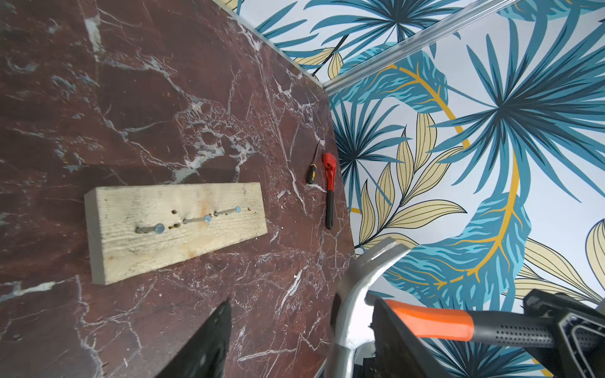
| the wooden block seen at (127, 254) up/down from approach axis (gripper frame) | Down 49 mm |
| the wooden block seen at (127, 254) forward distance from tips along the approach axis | 84 mm |
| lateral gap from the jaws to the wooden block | Left 159 mm |
